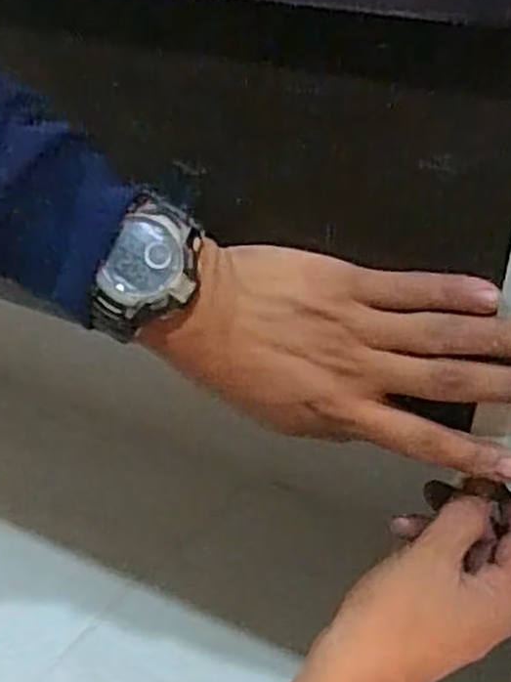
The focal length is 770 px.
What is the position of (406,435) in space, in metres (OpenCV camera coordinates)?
(0.072, 0.046, 0.354)

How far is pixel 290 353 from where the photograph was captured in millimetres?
358

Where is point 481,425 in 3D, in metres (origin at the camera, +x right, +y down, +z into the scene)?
(0.108, 0.041, 0.355)

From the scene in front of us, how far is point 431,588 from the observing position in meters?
0.34

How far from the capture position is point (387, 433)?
0.36 metres

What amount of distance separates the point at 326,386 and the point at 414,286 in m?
0.06

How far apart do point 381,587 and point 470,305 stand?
0.13 m

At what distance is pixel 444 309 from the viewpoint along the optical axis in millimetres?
337

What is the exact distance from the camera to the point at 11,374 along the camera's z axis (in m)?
1.64

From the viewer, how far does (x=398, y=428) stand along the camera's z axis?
1.161 feet

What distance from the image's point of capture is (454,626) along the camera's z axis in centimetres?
33.5

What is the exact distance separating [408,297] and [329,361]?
0.04 metres

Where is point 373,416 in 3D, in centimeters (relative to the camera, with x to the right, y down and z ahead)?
(5.6, 3.7, 35.4)

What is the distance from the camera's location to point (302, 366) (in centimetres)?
35.7

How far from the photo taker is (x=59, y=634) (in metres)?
1.04
